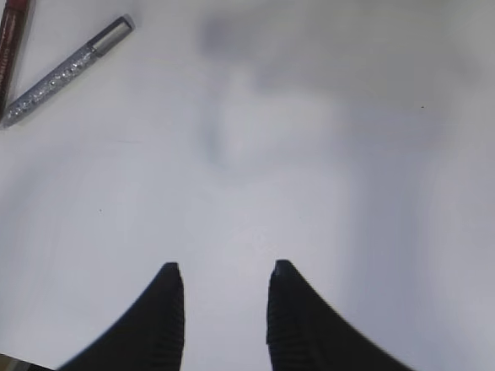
Operator: Which way to the silver glue pen at pixel (94, 50) from the tool tip, left or right?
Robot: Left
Operator: Forward distance along the gripper's axis, fingertips to the silver glue pen at pixel (94, 50), in cm?
Robot: Roughly 22.1 cm
Operator: Is it an upward or downward move in the gripper's image to point at the silver glue pen at pixel (94, 50)?
Robot: Up
